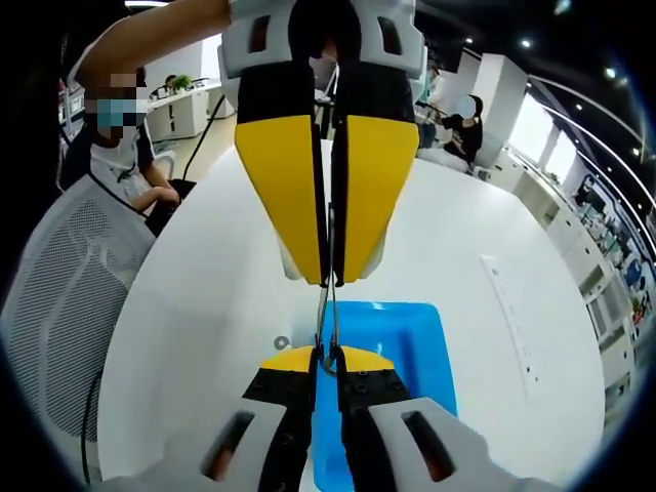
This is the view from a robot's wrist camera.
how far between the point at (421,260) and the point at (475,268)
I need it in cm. about 12 centimetres
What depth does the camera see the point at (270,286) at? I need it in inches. about 10 inches
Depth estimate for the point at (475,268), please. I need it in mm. about 329 millimetres
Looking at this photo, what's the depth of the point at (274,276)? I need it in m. about 0.26 metres
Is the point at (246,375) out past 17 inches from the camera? no
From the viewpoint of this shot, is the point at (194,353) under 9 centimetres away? no
